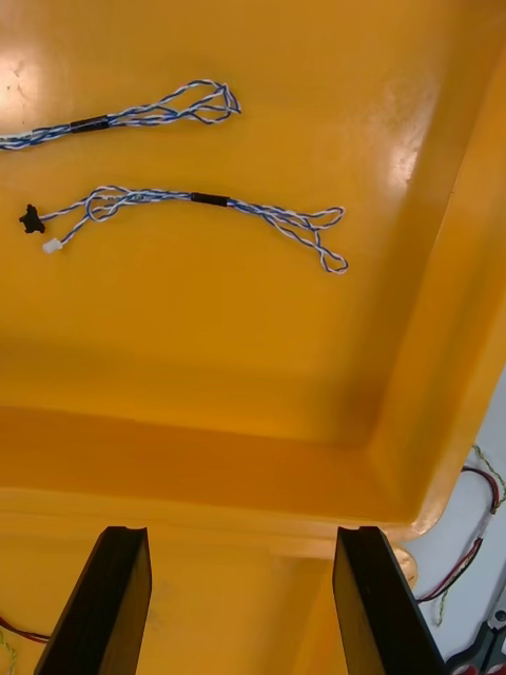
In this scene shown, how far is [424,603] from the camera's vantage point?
0.358 meters

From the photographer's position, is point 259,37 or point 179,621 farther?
point 179,621

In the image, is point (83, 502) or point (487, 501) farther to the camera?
point (487, 501)

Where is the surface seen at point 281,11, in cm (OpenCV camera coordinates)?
(1.8, -15.9, 20.0)

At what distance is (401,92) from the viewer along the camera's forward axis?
8.56 inches

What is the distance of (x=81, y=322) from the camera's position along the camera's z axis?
0.245 meters

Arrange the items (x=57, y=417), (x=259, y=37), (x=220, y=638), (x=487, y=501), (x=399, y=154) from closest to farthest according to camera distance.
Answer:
1. (x=259, y=37)
2. (x=399, y=154)
3. (x=57, y=417)
4. (x=487, y=501)
5. (x=220, y=638)

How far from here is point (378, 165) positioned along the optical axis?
0.229 m

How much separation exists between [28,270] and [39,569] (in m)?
0.225

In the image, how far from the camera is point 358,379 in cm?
27.3

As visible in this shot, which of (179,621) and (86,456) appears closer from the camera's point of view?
(86,456)

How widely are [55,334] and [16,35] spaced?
15.0 centimetres

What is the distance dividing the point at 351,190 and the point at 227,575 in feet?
0.964

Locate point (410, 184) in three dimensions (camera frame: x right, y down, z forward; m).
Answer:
(0.094, -0.087, 0.234)

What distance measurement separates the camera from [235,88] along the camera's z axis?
0.209 meters

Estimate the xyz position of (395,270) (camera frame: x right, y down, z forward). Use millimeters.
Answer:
(92, -40, 251)

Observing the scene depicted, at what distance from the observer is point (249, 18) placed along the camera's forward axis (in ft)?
0.656

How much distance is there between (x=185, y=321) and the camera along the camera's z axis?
25.0 cm

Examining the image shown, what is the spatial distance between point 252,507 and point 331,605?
175 millimetres

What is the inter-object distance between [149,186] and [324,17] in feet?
0.394

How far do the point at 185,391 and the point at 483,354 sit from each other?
6.70 inches

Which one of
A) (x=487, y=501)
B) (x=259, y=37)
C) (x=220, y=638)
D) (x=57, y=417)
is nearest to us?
(x=259, y=37)

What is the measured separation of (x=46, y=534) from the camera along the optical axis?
0.217 metres
